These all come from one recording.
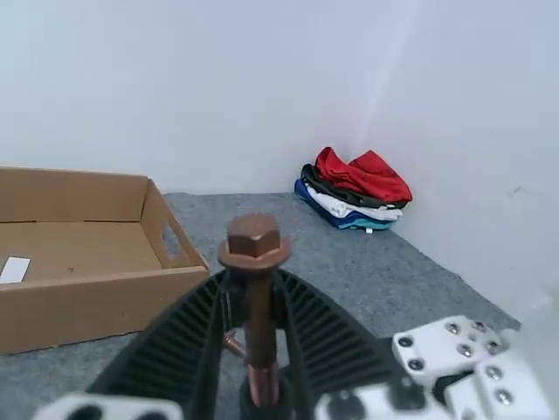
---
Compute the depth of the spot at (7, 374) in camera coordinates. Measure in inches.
11.3

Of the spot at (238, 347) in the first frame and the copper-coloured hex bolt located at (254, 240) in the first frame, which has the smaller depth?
copper-coloured hex bolt located at (254, 240) in the first frame

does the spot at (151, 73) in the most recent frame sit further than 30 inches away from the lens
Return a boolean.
false

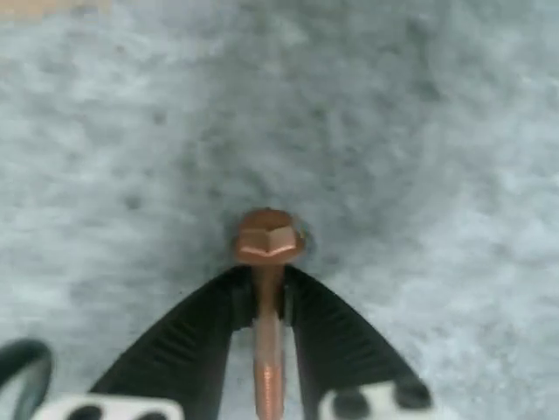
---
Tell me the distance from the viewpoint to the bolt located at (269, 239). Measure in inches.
4.3

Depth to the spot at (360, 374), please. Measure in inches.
3.3

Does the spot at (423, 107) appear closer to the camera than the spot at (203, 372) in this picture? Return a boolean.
false

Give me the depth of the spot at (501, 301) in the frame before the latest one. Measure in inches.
25.6

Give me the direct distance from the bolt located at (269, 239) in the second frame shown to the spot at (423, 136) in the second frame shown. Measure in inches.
2.0

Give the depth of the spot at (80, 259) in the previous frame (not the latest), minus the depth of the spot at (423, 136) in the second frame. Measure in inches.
12.1

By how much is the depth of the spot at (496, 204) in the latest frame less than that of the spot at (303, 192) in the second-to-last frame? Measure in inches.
25.9

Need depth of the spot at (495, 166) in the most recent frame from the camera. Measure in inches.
4.5

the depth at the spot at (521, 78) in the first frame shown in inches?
23.8

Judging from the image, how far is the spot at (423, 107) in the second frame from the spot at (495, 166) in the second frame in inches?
1.1

